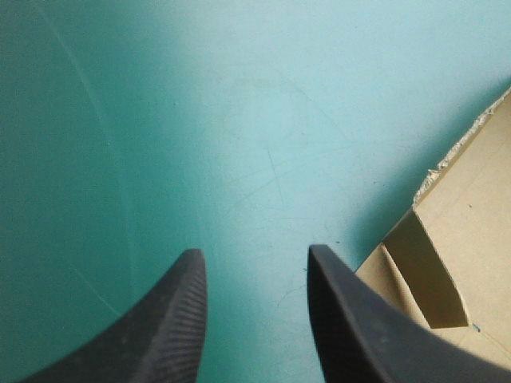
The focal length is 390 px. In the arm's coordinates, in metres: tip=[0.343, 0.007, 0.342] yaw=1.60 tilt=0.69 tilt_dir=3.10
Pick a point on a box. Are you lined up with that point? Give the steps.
Box: pixel (471, 231)
Spot straight below the gripper: (240, 296)
Offset right in the picture ≈ 0.229 m
Offset up in the picture ≈ 0.055 m
Picture right, in the arm's axes = (cos(yaw), sin(yaw)) = (cos(1.60), sin(1.60)) = (-0.029, 1.000)
Picture up, in the arm's axes = (-sin(yaw), cos(yaw)) = (-1.000, -0.029)
Move = offset right × picture right + offset up × picture up = 0.229 × (-0.029, 1.000) + 0.055 × (-1.000, -0.029) = (-0.062, 0.227) m
Target = tip + move = (0.343, 0.007) + (-0.062, 0.227) = (0.281, 0.234) m
Distance to move = √((-0.062)² + 0.227²) = 0.235 m
Lined up (within 0.02 m)? 0.235 ≥ 0.02, so no
